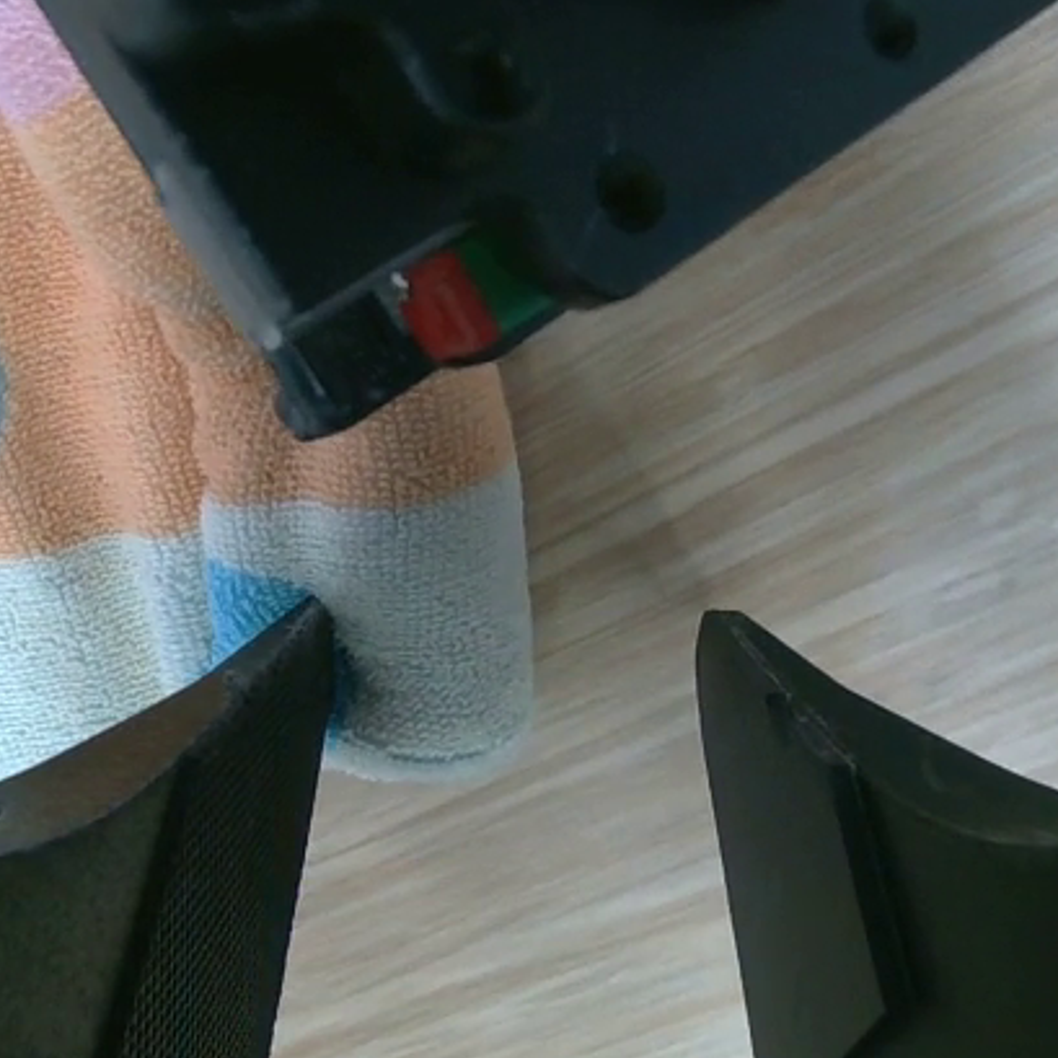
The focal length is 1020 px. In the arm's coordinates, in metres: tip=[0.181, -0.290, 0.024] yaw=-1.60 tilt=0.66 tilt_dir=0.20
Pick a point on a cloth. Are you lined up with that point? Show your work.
Cloth: at (16, 495)
Where the gripper would land if lowered vertically: (523, 635)
Error right in the picture: about -0.073 m
Error up in the picture: about 0.021 m
Picture right, in the arm's axes = (cos(yaw), sin(yaw)) = (cos(-1.60), sin(-1.60)) = (-0.029, -1.000)
Picture up, in the arm's axes = (-sin(yaw), cos(yaw)) = (1.000, -0.029)
Move = error right * picture right + error up * picture up = -0.073 * (-0.029, -1.000) + 0.021 * (1.000, -0.029) = (0.023, 0.072) m
New position = tip + move = (0.181, -0.290) + (0.023, 0.072) = (0.204, -0.218) m
Distance to move = sqrt(0.023^2 + 0.072^2) = 0.076 m
Lined up (within 0.02 m)? 0.076 >= 0.02, so no
